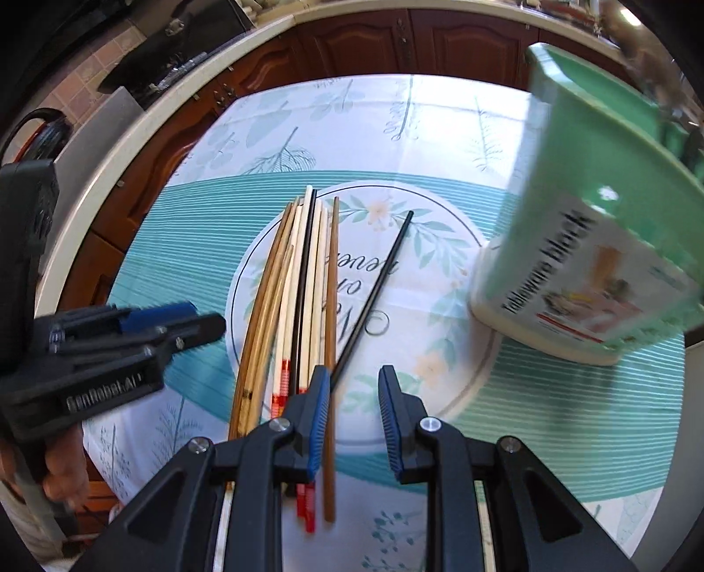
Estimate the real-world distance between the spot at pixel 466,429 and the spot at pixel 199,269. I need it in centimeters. The distance is about 25.3 centimeters.
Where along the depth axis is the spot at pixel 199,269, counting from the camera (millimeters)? 225 millimeters or so.
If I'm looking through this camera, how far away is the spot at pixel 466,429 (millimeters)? Approximately 136 millimeters.
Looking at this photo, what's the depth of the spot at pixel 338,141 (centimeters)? 24.7 centimeters or so.
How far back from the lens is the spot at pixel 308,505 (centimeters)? I'd say 13.3 centimeters.
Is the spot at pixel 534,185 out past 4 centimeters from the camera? yes
